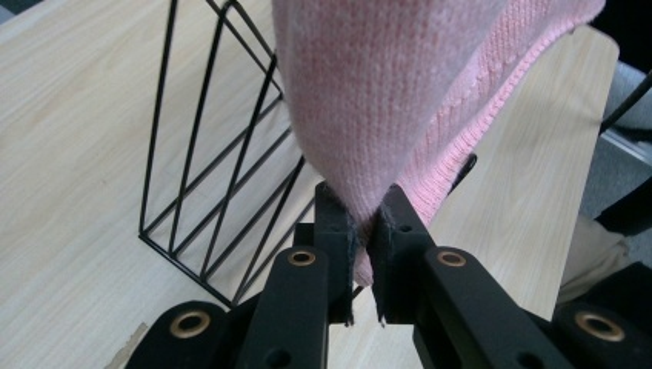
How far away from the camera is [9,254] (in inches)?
10.00

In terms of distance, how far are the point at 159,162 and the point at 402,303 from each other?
0.285 meters

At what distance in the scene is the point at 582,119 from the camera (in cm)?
41.6

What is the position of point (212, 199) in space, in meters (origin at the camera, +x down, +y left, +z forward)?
(0.013, 0.101, 0.297)

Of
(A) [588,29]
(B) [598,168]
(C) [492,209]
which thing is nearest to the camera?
(C) [492,209]

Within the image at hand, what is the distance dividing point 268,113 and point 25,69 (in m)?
0.233

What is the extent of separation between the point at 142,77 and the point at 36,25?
0.402ft

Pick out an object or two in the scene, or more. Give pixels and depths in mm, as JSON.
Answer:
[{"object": "table", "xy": [69, 154], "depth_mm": 293}]

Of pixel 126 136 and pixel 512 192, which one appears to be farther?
pixel 512 192

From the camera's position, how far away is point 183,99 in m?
0.335

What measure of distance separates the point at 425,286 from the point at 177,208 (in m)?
0.205

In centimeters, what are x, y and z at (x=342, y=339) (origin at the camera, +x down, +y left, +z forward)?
(12.4, -1.3, 26.7)

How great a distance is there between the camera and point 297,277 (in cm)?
6.6

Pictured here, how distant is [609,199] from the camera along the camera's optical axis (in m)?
1.184

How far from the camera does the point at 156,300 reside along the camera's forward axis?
0.256 m

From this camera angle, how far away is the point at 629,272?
431 millimetres

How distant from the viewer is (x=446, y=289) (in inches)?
2.40

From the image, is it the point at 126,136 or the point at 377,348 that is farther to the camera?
the point at 126,136
